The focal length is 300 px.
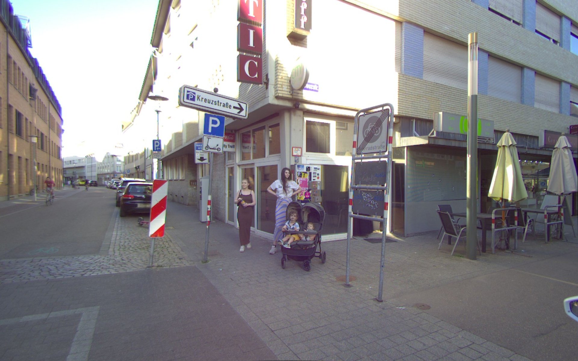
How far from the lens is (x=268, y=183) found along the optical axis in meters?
6.46

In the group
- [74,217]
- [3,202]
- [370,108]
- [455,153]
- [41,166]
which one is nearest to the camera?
[370,108]

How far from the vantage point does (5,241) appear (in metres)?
6.83

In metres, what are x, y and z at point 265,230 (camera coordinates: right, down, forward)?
(-0.67, 1.21, 7.78)

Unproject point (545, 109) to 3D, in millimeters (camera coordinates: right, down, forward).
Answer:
(10620, -2957, 12405)

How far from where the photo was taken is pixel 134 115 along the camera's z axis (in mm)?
51013

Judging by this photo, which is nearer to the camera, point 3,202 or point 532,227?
point 532,227

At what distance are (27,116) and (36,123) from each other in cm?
604

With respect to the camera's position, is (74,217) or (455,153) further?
(74,217)

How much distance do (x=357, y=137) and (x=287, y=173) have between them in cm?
215

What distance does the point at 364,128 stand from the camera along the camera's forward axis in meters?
4.37

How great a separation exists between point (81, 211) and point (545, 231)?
17.2 m

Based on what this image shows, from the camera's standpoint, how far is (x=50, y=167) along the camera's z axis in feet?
149

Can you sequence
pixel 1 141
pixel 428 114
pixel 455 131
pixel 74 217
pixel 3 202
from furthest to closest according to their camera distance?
pixel 1 141
pixel 3 202
pixel 74 217
pixel 428 114
pixel 455 131

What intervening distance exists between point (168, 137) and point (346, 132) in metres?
18.7

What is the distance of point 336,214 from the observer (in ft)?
14.8

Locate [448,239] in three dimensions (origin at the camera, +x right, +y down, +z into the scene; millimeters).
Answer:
(4068, 1399, 7675)

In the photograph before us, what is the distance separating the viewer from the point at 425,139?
7596mm

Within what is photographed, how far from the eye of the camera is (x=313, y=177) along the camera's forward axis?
677cm

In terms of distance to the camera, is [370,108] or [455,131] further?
[455,131]

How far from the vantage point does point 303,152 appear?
23.7ft

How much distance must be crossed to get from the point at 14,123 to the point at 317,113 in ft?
98.6

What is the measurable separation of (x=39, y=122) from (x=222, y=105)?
140 ft
